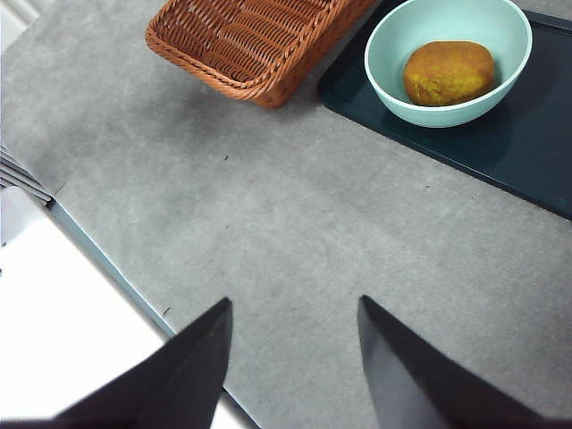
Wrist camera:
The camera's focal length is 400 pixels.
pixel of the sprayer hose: No sprayer hose in view
